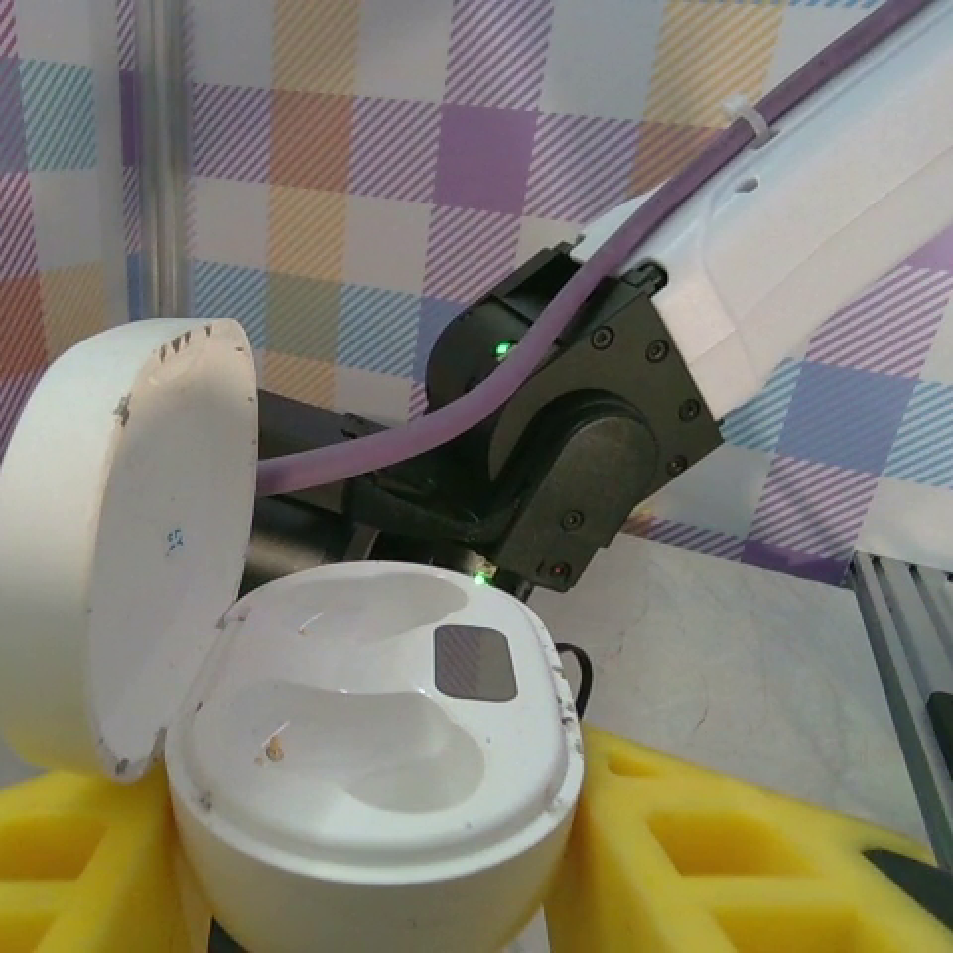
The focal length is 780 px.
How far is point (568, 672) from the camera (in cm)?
51.8
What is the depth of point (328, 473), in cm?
19.9
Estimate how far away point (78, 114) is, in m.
0.719
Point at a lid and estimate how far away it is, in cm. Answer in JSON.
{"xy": [179, 427], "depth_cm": 7.5}
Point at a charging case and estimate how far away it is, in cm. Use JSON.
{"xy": [362, 725], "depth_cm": 7.1}
